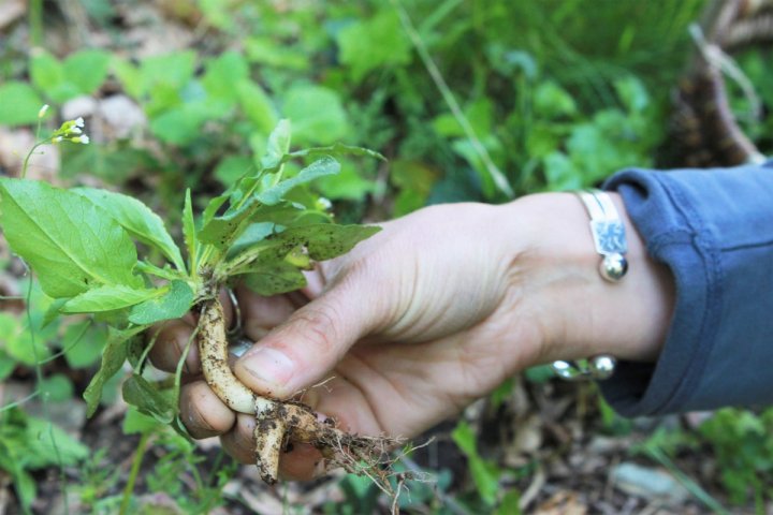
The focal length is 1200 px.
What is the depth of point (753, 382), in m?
0.480
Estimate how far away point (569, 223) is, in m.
0.486
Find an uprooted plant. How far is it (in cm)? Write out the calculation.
Position in the image: (177, 284)
Opposite edges: (0, 191), (390, 442)
Span in pixels = √((390 − 0)² + (442 − 191)²) = 464 px
True span ≈ 14.9 cm
Distance from the camera = focal length × true span / span in pixels = 1200 × 14.9 / 464 = 38.5 cm
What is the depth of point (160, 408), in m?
0.383
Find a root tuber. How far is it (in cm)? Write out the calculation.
Position in the image: (280, 413)
Opposite edges: (199, 347), (383, 484)
Span in pixels = √((383 − 199)² + (484 − 347)²) = 229 px
True span ≈ 7.5 cm
Distance from the camera = focal length × true span / span in pixels = 1200 × 7.5 / 229 = 39.3 cm
